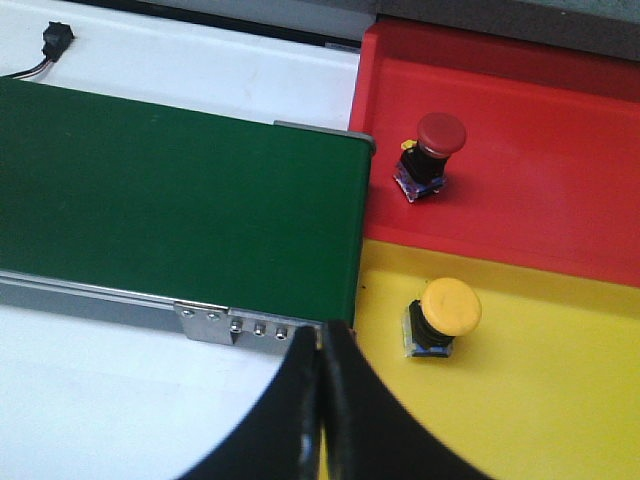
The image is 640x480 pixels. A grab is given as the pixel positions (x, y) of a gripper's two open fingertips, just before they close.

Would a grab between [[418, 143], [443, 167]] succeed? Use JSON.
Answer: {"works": false, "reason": "too_narrow"}

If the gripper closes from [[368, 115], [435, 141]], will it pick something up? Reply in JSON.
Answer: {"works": false, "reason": "finger_hits_object"}

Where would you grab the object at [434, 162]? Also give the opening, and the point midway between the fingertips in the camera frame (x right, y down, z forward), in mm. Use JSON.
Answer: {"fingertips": [[397, 140], [467, 167]], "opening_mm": 60, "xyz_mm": [94, -61, 400]}

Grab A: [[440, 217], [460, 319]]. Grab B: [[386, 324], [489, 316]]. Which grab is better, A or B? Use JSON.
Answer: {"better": "B", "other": "finger_hits_object"}

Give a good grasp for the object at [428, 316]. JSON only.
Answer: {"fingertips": [[404, 290], [474, 351]]}

